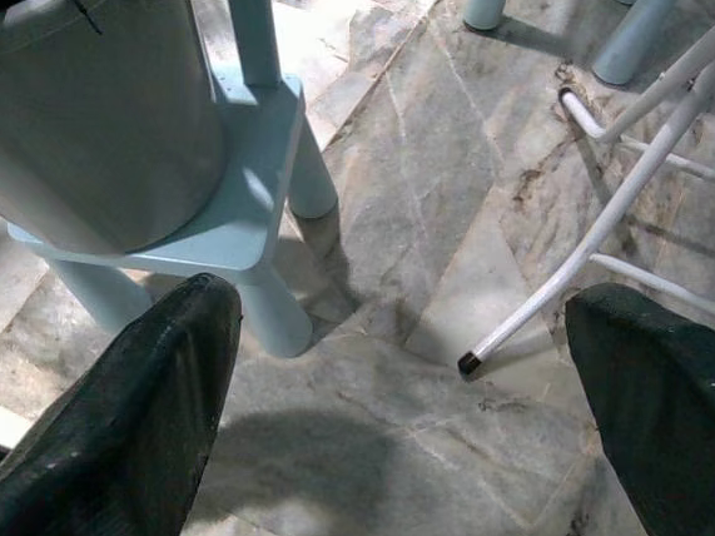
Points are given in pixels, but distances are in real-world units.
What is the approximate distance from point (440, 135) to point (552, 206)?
24.0 centimetres

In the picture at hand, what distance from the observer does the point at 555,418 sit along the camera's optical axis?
0.744 metres

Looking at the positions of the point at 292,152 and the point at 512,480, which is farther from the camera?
the point at 512,480

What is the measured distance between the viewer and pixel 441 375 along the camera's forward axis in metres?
0.772

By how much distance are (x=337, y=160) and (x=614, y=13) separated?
0.687 m

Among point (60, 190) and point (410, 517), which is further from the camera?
point (410, 517)

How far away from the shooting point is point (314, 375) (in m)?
0.775

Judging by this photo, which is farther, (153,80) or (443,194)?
(443,194)

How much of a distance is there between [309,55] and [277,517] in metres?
0.833

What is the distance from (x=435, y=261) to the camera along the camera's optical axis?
0.844 meters

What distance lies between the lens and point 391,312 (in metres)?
0.812

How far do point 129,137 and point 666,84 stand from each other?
55.5cm

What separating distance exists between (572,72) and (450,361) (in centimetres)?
64.1

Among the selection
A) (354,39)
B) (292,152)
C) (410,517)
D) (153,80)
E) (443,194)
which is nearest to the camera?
(153,80)

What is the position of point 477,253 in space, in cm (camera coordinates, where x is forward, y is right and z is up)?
(84.8, 20.3, 2.3)

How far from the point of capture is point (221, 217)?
1.848 feet

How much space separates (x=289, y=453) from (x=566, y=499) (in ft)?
1.305

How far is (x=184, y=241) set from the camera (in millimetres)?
550

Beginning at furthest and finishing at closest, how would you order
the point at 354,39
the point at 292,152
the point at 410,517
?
the point at 354,39, the point at 410,517, the point at 292,152

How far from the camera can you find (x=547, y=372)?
2.527 ft

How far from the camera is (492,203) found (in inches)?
34.80

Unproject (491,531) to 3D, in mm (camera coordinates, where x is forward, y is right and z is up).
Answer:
(691, 185, -364)

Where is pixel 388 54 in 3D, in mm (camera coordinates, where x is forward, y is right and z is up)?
(1013, 63, 428)
